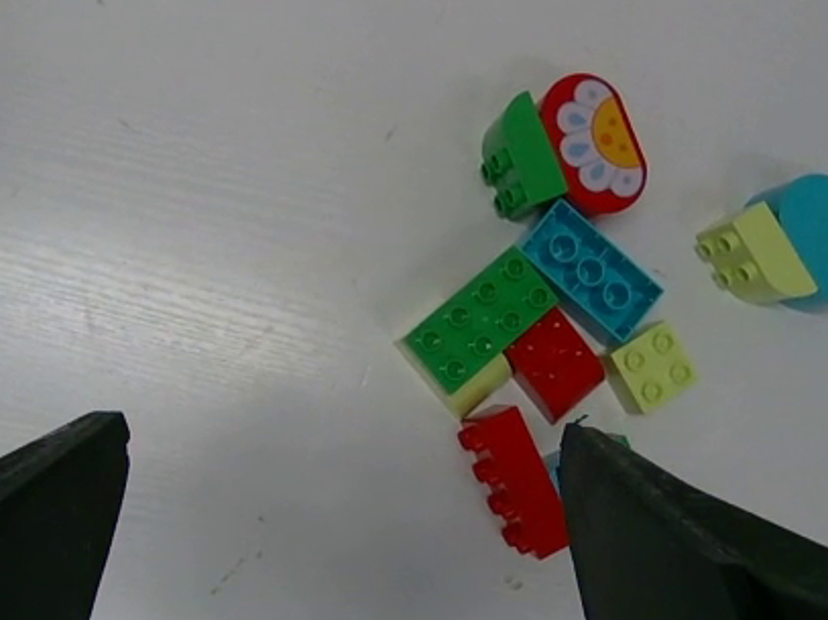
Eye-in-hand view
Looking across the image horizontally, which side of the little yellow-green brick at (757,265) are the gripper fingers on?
Left
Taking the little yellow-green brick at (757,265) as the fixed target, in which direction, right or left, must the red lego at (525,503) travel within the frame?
Right
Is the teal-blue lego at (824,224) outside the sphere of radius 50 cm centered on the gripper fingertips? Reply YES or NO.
NO
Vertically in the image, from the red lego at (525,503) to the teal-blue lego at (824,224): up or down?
Up
